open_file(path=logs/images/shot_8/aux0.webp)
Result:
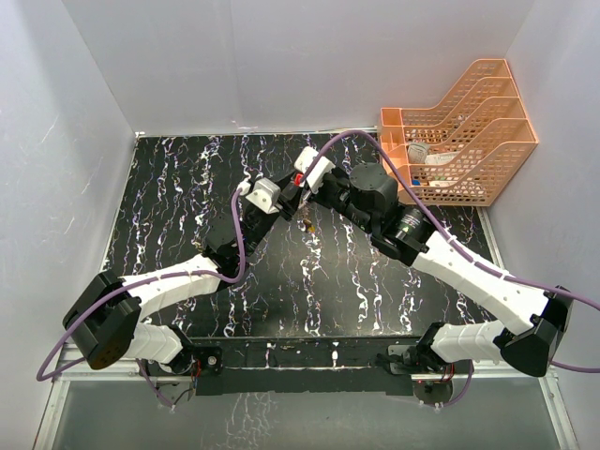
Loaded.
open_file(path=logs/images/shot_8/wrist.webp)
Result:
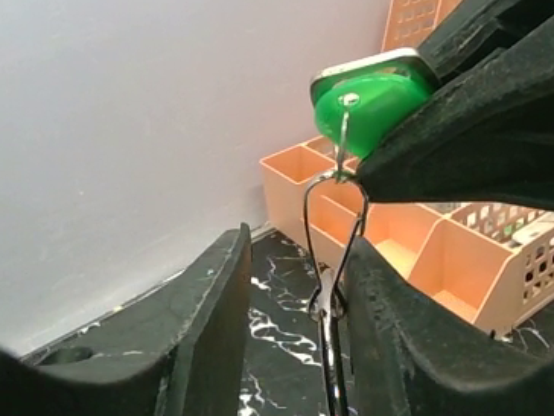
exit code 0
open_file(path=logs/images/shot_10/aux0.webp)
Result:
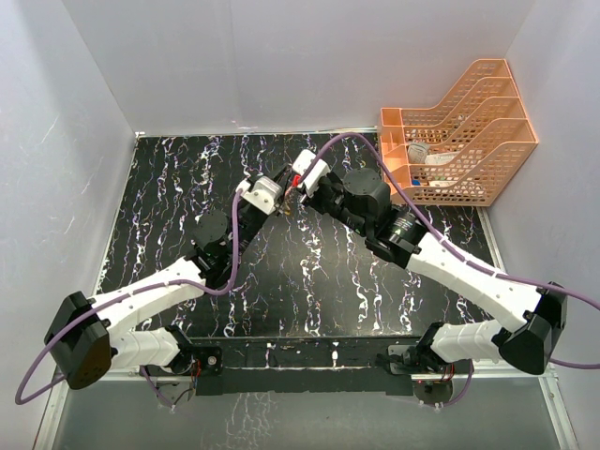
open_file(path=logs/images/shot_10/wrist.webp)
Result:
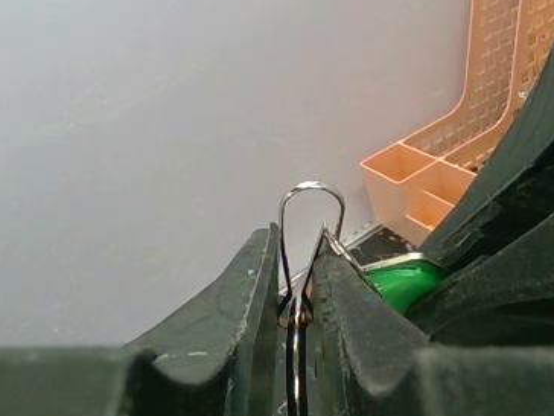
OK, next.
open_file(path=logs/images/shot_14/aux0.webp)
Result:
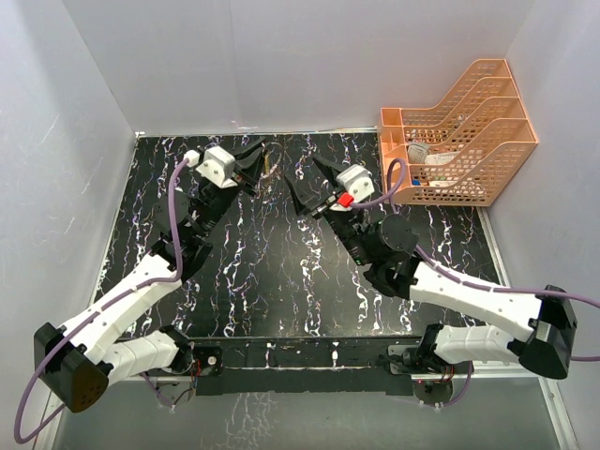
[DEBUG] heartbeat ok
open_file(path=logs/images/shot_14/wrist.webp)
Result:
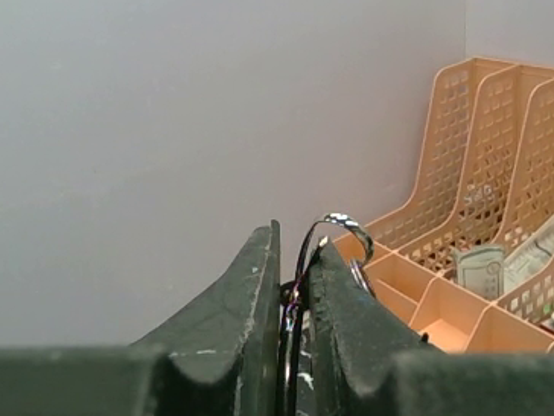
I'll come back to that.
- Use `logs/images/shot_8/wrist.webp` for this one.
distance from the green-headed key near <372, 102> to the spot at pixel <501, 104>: 0.025 meters.
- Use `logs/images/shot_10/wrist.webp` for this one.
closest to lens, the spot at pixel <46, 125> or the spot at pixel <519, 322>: The spot at pixel <519, 322>.
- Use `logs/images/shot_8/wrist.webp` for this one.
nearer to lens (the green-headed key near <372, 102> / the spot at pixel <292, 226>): The green-headed key near <372, 102>.
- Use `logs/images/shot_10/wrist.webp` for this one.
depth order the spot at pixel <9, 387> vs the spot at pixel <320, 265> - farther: The spot at pixel <320, 265>.
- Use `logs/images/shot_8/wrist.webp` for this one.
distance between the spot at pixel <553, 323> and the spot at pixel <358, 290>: 0.511 meters.
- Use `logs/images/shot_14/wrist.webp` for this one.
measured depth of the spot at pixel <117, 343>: 0.696 meters.
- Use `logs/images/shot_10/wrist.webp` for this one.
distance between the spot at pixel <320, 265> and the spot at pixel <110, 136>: 0.533 meters.
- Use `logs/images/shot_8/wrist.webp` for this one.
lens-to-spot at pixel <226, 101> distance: 0.690 meters.
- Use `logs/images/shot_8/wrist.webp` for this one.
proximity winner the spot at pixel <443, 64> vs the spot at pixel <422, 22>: The spot at pixel <443, 64>.
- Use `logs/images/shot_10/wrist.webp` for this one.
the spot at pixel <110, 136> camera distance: 0.617 meters.
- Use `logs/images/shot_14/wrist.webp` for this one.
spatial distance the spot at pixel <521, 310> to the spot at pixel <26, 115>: 0.570 meters.
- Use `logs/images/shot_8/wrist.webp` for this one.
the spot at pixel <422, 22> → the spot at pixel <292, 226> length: 0.319 meters.
